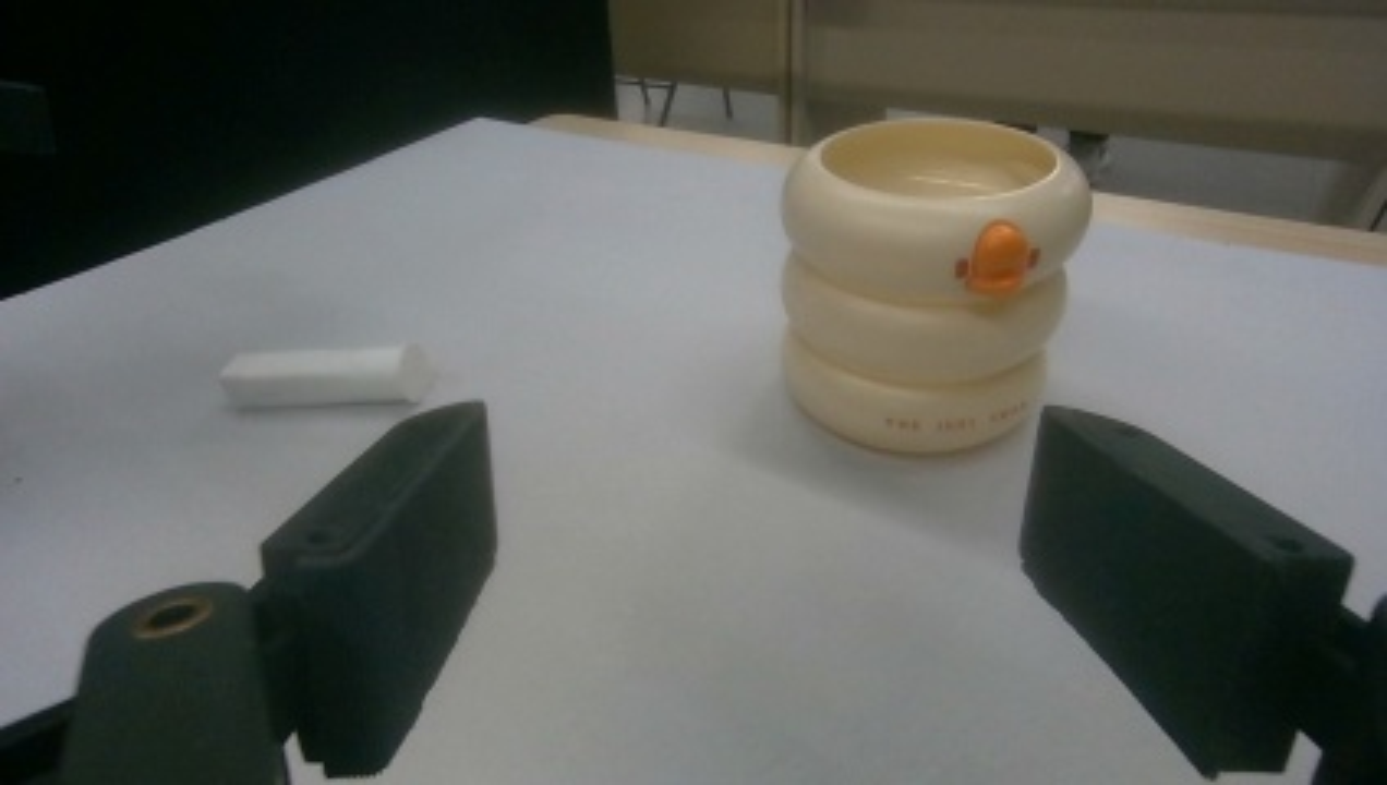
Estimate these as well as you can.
With pixel columns counted from the left edge, is the holder at pixel [930, 286]'s column minus the centre column negative or positive?
1: negative
2: positive
Answer: 2
A scanner reads this picture one horizontal line at a time, beginning with the top line. Which of the orange knob or the tube does it reach first?
1: the tube
2: the orange knob
Answer: 2
With y measured upward from the image's bottom edge, which of the tube or the orange knob comes first when sorting by y descending?
1: the orange knob
2: the tube
Answer: 1
Suppose the picture is spun 180°: on which side of the orange knob does the tube land, left or right?
1: left
2: right
Answer: 2
Shove the orange knob toward the tube: does it go left or right in this picture?
1: left
2: right
Answer: 1
